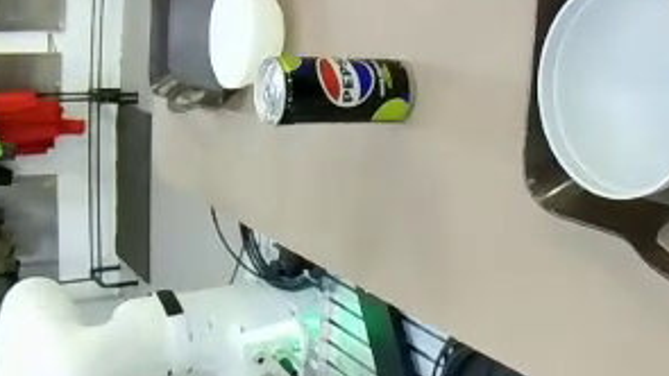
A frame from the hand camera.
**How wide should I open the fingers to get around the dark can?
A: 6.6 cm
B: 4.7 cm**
B

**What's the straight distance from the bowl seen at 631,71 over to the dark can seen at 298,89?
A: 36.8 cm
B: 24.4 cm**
B

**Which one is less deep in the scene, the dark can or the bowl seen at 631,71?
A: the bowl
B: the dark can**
A

